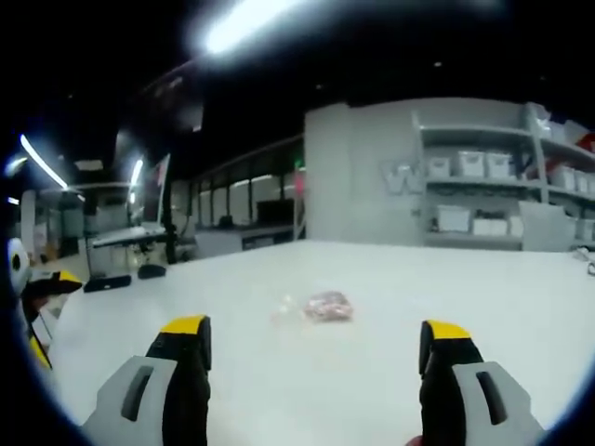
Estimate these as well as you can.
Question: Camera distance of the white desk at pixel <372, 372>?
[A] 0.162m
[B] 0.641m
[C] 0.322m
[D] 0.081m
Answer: [A]

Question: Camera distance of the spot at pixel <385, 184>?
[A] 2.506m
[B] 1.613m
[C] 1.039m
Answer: [A]

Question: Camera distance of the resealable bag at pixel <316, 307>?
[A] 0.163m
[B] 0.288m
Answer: [B]

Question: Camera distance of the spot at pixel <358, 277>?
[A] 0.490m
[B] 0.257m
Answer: [A]

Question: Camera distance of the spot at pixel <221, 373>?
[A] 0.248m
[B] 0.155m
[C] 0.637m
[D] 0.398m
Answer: [B]

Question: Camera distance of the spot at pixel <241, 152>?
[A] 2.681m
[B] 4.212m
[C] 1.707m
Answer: [B]

